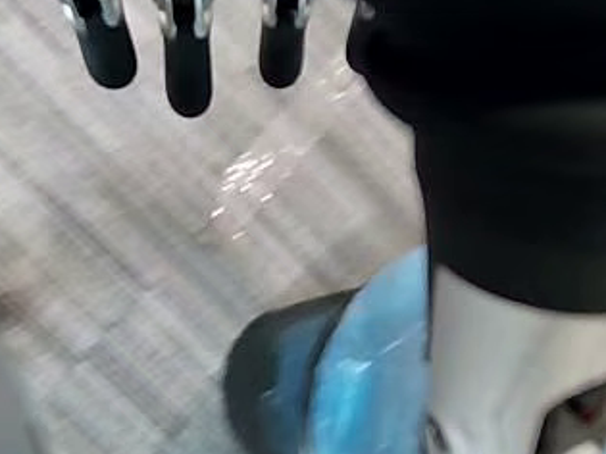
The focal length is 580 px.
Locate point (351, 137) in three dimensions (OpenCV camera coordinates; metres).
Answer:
(0.057, -0.109, 0.709)

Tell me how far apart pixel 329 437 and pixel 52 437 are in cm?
29.6

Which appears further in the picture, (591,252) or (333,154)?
(333,154)

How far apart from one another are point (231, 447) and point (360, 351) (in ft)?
0.925

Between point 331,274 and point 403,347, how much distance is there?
31.7 cm

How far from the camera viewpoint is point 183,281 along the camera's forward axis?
58.7 cm

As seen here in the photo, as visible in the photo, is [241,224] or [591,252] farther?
[241,224]

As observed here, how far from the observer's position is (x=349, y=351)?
37.7 centimetres

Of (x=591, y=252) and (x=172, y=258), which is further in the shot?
(x=172, y=258)

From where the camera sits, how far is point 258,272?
62.6 centimetres

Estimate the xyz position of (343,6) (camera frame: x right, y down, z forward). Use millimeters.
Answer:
(51, -282, 739)

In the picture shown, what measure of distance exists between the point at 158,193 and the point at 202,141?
0.078 meters

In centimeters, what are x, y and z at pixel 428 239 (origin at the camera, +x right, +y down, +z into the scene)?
(1.6, 0.1, 7.6)

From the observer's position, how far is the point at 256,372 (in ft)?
1.797

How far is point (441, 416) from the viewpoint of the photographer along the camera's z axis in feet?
0.315

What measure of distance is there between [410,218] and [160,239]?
31.3cm

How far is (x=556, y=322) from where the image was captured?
7.0cm

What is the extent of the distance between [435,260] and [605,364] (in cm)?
2.3

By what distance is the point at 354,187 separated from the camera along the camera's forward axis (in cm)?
69.9

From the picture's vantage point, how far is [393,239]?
71.2 cm

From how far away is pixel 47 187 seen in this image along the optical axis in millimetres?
539
